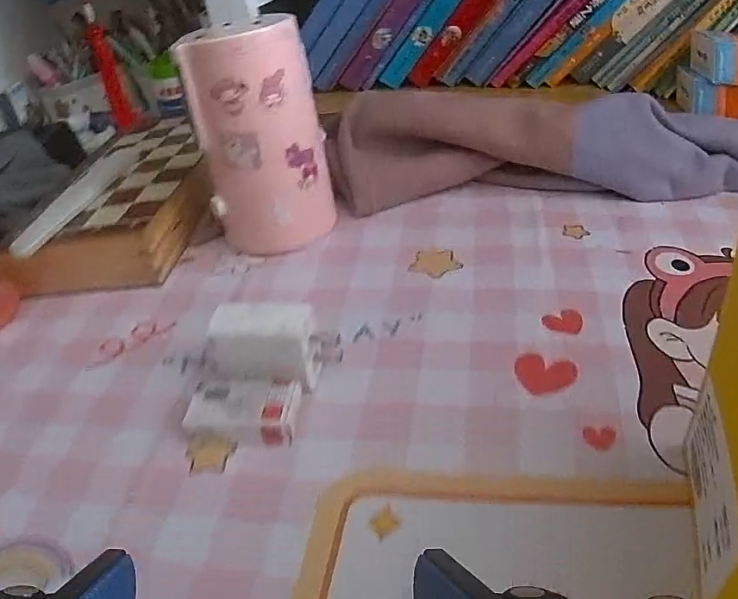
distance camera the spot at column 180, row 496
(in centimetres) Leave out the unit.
28.2
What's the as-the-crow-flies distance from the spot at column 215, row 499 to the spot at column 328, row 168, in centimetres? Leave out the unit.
26.3
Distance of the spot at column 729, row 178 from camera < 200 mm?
no
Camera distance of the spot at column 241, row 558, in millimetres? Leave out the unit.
251
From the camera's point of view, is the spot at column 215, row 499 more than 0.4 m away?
no
